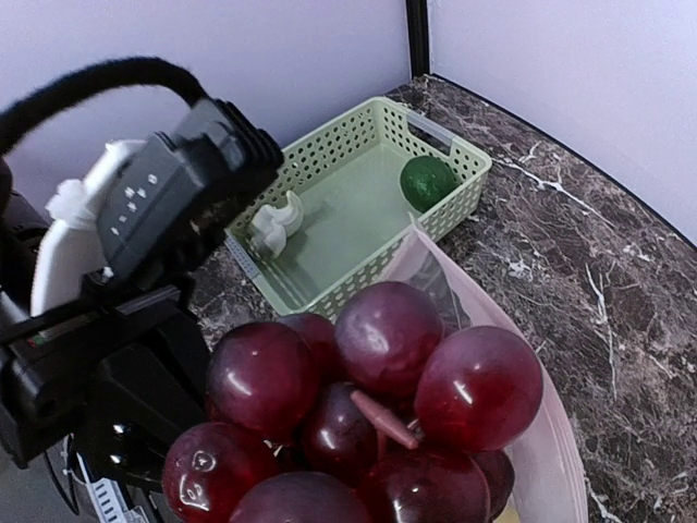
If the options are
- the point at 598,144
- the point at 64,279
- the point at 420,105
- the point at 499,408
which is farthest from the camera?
the point at 420,105

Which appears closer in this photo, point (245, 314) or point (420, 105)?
point (245, 314)

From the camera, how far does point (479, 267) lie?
41.9 cm

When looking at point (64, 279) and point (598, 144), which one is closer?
point (64, 279)

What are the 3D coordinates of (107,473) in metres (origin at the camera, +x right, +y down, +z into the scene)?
(-0.091, 0.083, 0.112)

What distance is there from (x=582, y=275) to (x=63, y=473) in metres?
0.707

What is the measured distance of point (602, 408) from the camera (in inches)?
11.88

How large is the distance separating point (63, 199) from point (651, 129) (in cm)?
61.3

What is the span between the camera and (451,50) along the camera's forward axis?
24.24 inches

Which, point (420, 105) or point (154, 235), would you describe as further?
point (420, 105)

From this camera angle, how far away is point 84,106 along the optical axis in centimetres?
39.3

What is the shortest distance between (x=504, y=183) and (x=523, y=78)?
0.216 m

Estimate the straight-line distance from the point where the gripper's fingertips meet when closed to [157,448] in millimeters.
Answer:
76

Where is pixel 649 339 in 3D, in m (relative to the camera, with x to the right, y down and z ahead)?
(0.364, 0.090, 0.325)

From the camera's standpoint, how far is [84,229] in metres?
0.090

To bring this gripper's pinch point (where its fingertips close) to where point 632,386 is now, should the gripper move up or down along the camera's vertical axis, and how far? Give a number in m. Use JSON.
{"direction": "down", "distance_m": 0.083}

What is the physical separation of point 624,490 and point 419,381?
0.378m

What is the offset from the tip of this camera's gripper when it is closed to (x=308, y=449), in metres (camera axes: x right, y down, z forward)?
(-0.007, -0.008, -0.014)

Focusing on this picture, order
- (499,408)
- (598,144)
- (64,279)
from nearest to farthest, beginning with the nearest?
(499,408) < (64,279) < (598,144)

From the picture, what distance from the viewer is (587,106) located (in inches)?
17.64

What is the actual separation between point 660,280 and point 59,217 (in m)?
0.567

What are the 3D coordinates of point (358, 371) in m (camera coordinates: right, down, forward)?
(0.005, 0.025, 0.083)

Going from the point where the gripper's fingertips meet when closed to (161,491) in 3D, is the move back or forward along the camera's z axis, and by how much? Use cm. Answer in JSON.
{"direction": "forward", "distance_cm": 2.0}

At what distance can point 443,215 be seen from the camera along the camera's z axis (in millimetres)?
406

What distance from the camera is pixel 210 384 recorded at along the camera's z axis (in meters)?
0.083

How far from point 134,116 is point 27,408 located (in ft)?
1.624

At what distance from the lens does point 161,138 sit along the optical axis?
77 millimetres
